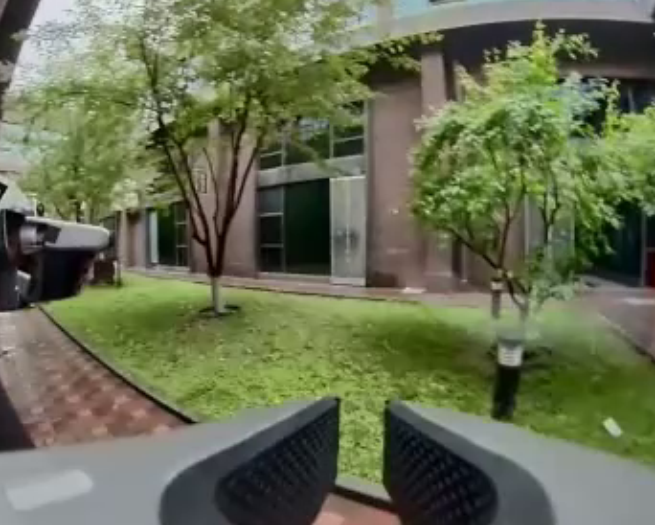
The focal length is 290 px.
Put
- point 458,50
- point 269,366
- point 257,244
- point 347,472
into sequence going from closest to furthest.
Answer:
point 347,472
point 269,366
point 458,50
point 257,244

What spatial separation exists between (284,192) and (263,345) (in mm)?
5673

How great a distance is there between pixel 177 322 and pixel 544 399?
413.5 cm

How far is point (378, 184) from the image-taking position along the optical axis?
643.9cm

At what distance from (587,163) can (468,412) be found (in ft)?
6.069

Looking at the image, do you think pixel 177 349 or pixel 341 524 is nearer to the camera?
pixel 341 524

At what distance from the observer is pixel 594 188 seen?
1.473m

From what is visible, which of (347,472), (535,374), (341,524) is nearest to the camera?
(341,524)

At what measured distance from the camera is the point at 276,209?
8017mm

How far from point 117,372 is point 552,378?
3.537m

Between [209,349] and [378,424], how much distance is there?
1.961 meters

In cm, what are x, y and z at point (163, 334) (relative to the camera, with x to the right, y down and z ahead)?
(-198.3, 85.5, 327.4)

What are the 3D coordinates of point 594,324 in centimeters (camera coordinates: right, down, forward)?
(321.0, 77.5, 262.4)

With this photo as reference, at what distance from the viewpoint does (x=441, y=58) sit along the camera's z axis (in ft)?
17.022

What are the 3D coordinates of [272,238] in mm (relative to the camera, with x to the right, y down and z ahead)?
(-1541, -673, 8156)

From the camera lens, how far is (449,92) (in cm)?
538.0

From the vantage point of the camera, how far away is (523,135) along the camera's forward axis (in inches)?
61.22

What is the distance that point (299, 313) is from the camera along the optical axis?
433.1 centimetres

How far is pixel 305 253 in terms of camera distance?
7.623 m

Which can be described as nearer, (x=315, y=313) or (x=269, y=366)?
(x=269, y=366)

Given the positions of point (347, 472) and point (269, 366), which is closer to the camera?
point (347, 472)

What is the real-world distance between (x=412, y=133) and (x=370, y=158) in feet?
3.687

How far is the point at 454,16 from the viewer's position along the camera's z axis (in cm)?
454.9
